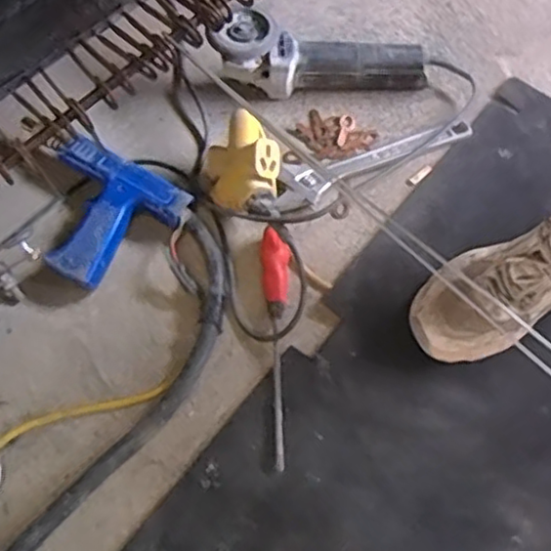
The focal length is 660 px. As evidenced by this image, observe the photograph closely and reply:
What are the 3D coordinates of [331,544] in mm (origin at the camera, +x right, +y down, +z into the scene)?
(55, 251, 626)

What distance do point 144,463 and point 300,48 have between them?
51.8 cm

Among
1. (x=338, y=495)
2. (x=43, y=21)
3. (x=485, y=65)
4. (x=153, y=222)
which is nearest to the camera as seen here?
(x=43, y=21)

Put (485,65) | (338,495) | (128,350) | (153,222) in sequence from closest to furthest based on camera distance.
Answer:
(338,495) → (128,350) → (153,222) → (485,65)

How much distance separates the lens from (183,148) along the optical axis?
857mm

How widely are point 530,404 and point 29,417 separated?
0.513 metres

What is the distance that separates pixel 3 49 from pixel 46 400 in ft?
1.315

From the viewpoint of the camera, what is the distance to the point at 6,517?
655mm

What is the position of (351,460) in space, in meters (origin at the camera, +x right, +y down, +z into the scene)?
(0.078, 0.183, 0.659)

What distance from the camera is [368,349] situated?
2.303ft

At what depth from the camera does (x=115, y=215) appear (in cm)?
75.7

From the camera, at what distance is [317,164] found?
2.654ft

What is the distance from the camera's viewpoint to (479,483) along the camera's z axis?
25.62 inches

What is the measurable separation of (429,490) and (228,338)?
0.846 ft

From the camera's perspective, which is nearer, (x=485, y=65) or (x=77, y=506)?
(x=77, y=506)

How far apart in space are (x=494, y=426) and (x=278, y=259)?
0.292 meters

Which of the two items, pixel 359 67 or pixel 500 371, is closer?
pixel 500 371

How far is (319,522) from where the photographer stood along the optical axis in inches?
25.01

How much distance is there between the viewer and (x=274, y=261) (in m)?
0.736

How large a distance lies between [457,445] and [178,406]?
287mm

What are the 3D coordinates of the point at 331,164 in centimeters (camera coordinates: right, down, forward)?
(7.2, -13.9, 81.1)

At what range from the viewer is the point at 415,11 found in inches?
37.15

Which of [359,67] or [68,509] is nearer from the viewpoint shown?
[68,509]
